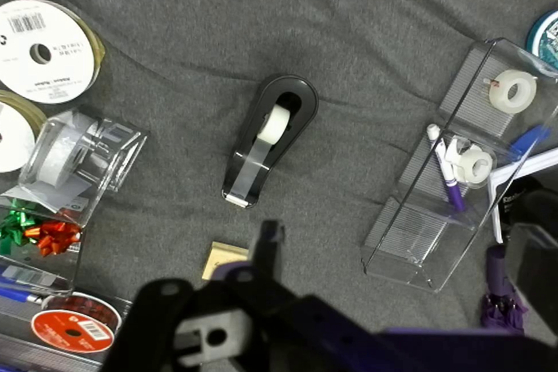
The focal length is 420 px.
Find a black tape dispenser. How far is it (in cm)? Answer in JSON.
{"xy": [284, 107], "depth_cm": 46.9}
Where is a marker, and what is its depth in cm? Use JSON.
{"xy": [434, 130], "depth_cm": 56.9}
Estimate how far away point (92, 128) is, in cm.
45.8
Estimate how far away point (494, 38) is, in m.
0.527
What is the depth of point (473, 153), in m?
0.584
